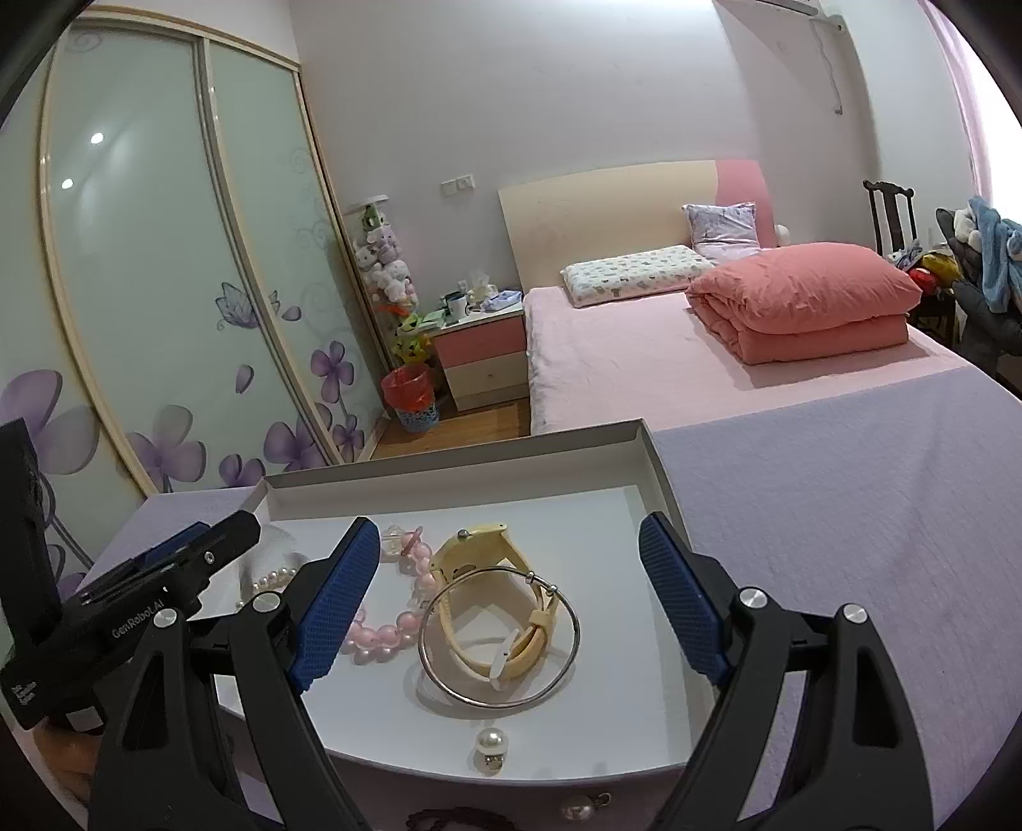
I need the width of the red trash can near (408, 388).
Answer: Approximately 0.23 meters
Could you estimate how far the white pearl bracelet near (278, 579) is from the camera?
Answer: Approximately 0.23 meters
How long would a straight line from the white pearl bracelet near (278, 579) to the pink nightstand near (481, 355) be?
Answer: Approximately 1.68 meters
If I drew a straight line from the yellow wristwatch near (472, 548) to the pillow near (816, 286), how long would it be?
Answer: Approximately 1.07 meters
